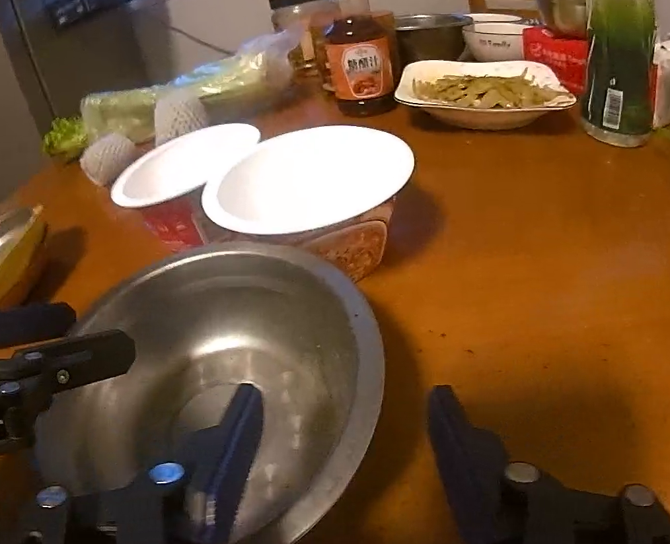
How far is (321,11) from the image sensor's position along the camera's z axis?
50.4 centimetres

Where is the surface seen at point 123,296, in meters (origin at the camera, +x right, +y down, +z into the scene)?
(-0.100, 0.011, 0.174)

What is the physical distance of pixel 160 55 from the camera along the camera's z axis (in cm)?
127.7

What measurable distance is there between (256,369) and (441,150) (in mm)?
225

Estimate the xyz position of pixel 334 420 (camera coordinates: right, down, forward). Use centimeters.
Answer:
(0.0, 5.5, 14.4)

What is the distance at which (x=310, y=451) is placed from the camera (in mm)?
144

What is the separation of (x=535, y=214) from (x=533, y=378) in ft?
0.39

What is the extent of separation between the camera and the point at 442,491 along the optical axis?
0.12m

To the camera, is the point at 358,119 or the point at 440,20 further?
the point at 440,20

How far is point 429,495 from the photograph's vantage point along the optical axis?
0.411 ft

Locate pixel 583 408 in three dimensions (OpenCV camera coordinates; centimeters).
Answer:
(9.8, 5.4, 13.4)

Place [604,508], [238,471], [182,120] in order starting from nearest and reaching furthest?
1. [604,508]
2. [238,471]
3. [182,120]

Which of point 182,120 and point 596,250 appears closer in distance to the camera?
point 596,250

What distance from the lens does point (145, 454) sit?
153mm

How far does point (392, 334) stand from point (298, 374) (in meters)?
0.05

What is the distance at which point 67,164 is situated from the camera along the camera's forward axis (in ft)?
1.74

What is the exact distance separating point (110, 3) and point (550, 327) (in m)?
1.29

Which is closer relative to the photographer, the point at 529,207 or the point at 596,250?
the point at 596,250

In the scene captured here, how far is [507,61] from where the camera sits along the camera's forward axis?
0.39 meters

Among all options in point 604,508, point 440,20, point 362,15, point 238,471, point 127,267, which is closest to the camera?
point 604,508

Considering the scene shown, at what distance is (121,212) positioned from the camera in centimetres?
33.9

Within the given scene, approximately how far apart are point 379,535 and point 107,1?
129.3 centimetres

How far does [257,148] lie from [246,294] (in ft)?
0.33
